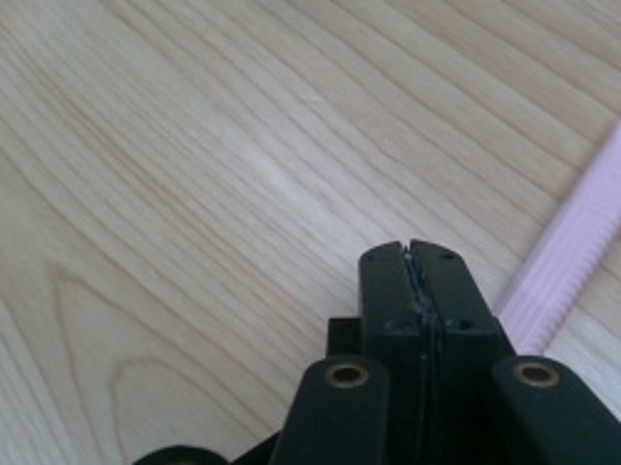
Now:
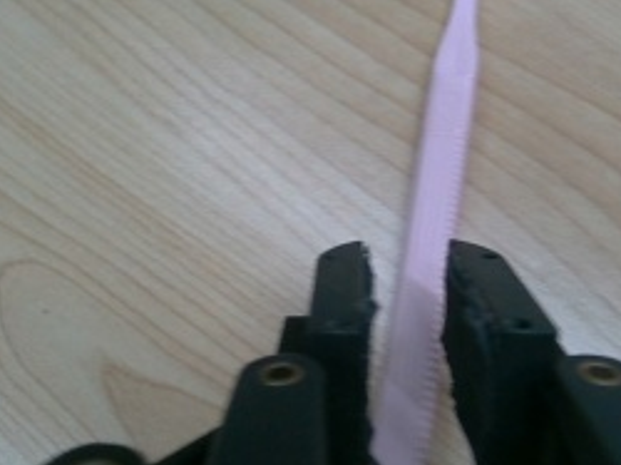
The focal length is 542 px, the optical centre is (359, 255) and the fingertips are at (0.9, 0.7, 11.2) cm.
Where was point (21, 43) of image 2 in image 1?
[146, 86]
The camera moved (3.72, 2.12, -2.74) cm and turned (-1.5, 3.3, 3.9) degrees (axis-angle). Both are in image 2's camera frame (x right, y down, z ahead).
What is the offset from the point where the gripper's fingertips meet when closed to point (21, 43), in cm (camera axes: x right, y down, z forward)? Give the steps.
Same point in image 1: (146, 86)
Lens distortion: small
Corrected for the turn = (146, 86) rotated by (1.5, -3.3, -3.9) degrees = (95, 82)
Disparity in x = 95 - 21 = 74 px
Pixels from centre = 95 - 359 = -264 px
Depth = (focal length · move right - pixels from centre · move ahead) / disparity = (542 · 3.72 - (-264) · (-2.74)) / 74 = (2016.24 - 723.36) / 74 = 1292.88 / 74 = 17.5 cm
Right of the camera ≈ -11.0 cm
Down from the camera ≈ -7.0 cm
From the fingertips = (right, down, depth) - fingertips = (-11.0, -7.0, 17.5) - (0.9, 0.7, 11.2) = (-11.9, -7.7, 6.3) cm
Between the fingers? no
